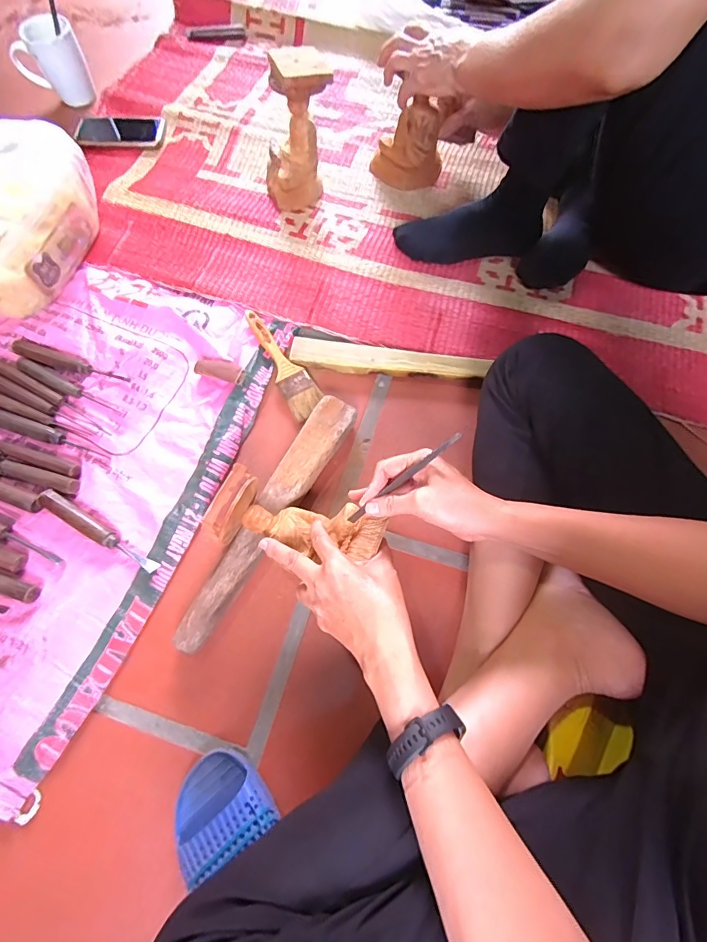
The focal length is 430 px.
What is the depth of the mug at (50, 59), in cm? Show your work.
Edges: (34, 15), (74, 108)
True size across the line of sight ≈ 18.4 cm
Size in the image = sqrt((74 - 34)^2 + (108 - 15)^2) = 101 px
Distance = focal length * true size / size in the image = 430 * 18.4 / 101 = 78.3 cm
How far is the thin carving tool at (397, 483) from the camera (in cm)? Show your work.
Edges: (349, 522), (458, 432)
True size across the line of sight ≈ 13.5 cm
Size in the image = sqrt((458 - 349)^2 + (522 - 432)^2) = 141 px
Distance = focal length * true size / size in the image = 430 * 13.5 / 141 = 41.2 cm
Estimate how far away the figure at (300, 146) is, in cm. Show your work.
Edges: (301, 46), (299, 212)
True size across the line of sight ≈ 25.2 cm
Size in the image = sqrt((301 - 299)^2 + (212 - 46)^2) = 166 px
Distance = focal length * true size / size in the image = 430 * 25.2 / 166 = 65.3 cm
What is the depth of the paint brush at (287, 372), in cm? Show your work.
Edges: (248, 311), (308, 417)
True size across the line of sight ≈ 16.9 cm
Size in the image = sqrt((308 - 248)^2 + (417 - 311)^2) = 122 px
Distance = focal length * true size / size in the image = 430 * 16.9 / 122 = 59.6 cm
